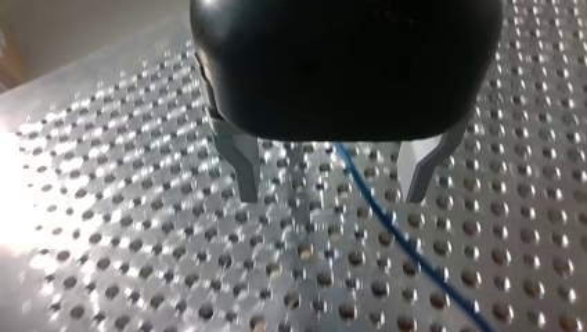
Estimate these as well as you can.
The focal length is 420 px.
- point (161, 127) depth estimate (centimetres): 30.6
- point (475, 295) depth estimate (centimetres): 20.5
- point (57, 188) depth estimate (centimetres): 28.4
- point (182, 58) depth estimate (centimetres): 35.3
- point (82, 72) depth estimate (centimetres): 36.1
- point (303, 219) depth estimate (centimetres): 24.4
